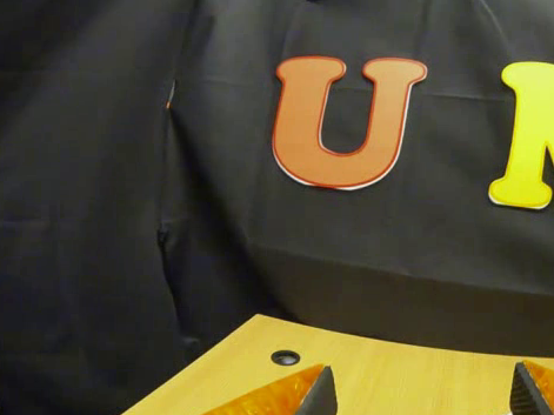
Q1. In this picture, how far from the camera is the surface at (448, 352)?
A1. 60.3 cm

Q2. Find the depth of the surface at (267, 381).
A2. 53.4 cm

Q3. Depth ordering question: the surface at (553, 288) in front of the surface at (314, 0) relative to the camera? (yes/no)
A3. yes

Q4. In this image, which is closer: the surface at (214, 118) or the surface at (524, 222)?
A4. the surface at (524, 222)

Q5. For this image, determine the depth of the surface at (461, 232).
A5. 59.1 cm

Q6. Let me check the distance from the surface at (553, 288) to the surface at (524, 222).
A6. 15.1 cm

